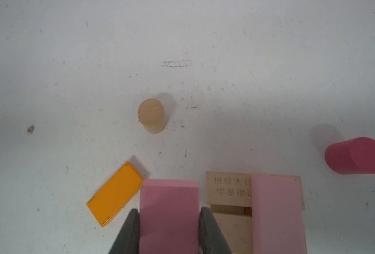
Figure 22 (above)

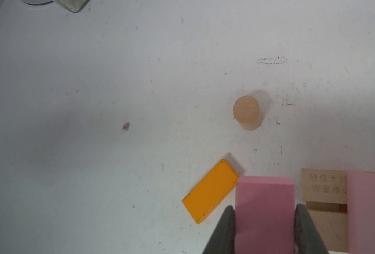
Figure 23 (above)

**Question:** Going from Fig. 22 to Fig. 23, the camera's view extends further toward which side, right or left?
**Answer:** left

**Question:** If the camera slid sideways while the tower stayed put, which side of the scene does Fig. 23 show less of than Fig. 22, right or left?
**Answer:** right

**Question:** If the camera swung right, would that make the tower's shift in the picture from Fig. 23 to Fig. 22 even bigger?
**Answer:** yes

